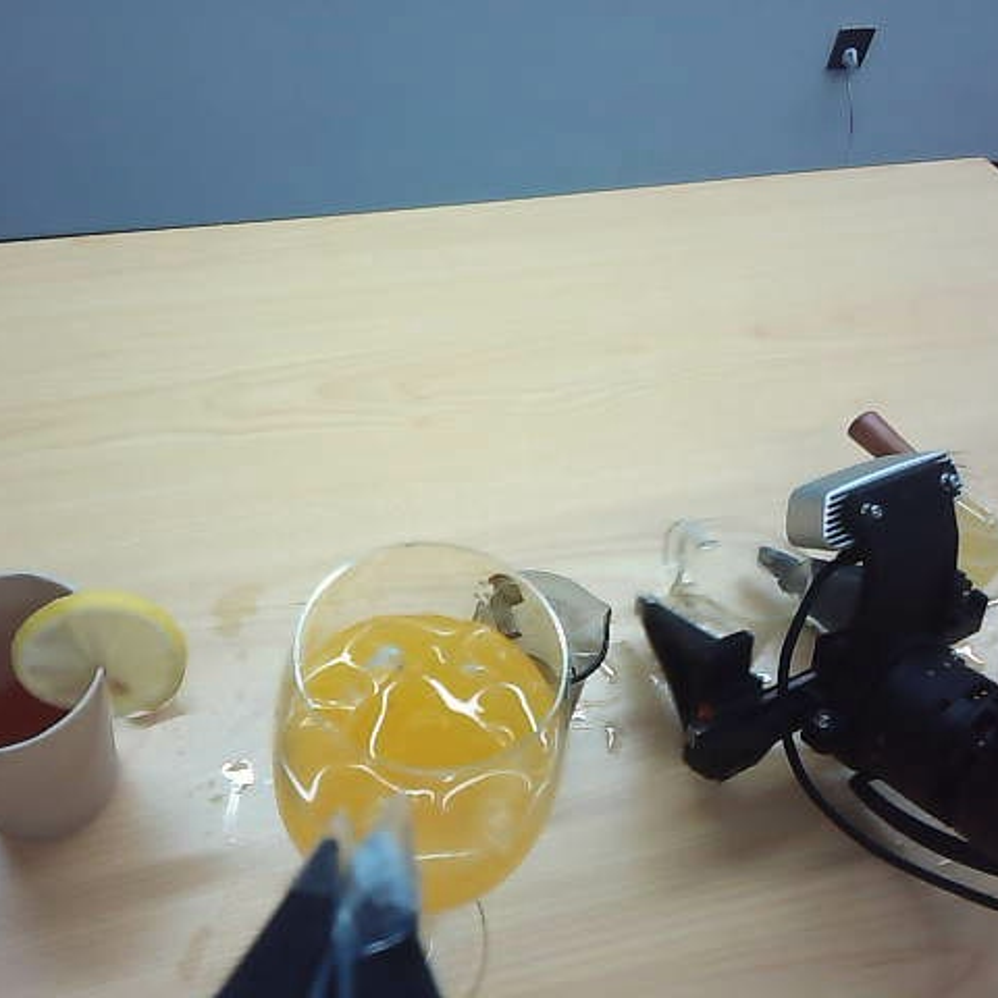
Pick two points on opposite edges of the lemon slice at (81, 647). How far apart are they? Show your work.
Real size ≈ 5.7 cm
Opposite edges: (15, 637), (185, 664)
Size in pixels = sqrt((185 - 15)^2 + (664 - 637)^2) = 172 px
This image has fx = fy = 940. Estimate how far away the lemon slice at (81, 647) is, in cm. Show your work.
Depth = focal length * real size / size in pixels = 940 * 5.7 / 172 = 31.2 cm
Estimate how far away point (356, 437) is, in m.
0.55
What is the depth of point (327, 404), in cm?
56.9
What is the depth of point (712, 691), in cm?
39.2
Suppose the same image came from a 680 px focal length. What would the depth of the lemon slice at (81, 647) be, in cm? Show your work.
Depth = focal length * real size / size in pixels = 680 * 5.7 / 172 = 22.5 cm
